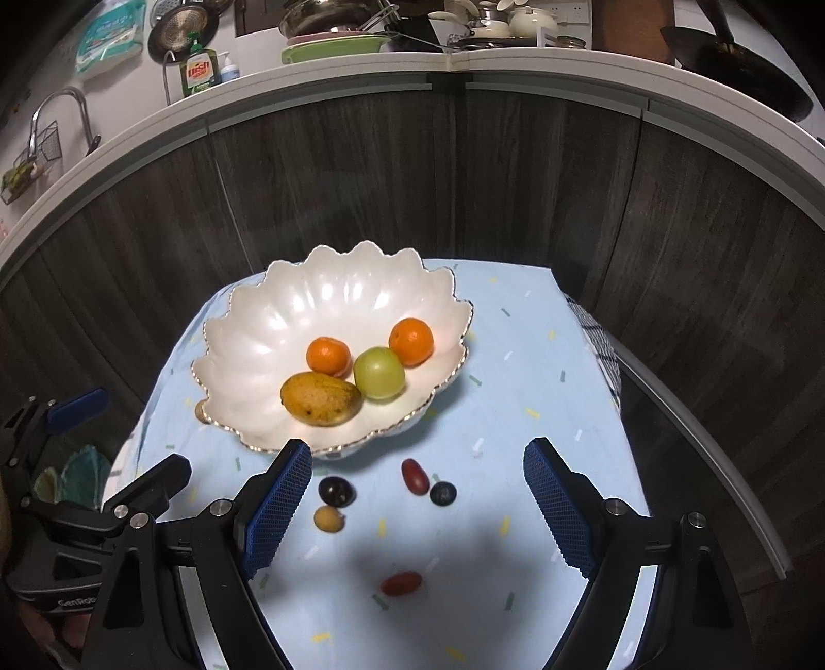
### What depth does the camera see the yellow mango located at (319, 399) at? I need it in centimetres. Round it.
About 27 cm

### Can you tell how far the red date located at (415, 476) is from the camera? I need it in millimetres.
About 240 mm

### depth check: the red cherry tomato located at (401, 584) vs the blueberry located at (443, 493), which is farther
The blueberry

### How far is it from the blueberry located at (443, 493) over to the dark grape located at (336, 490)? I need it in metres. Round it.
About 0.08 m

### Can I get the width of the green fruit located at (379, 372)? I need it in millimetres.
About 45 mm

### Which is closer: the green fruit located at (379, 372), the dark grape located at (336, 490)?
The dark grape

